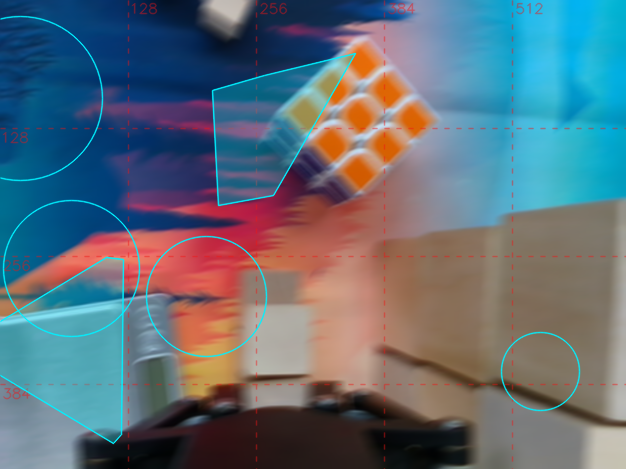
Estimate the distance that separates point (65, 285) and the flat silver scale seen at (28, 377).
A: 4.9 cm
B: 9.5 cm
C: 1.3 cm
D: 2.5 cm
A
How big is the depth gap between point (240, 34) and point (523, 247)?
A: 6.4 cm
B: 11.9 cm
B
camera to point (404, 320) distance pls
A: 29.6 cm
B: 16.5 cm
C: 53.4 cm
A
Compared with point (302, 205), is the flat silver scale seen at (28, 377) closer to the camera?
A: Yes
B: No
A
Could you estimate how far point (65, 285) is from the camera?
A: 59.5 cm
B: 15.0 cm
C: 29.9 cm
C
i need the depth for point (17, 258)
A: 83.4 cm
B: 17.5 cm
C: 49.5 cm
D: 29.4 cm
D
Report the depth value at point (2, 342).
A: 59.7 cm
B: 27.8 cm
B
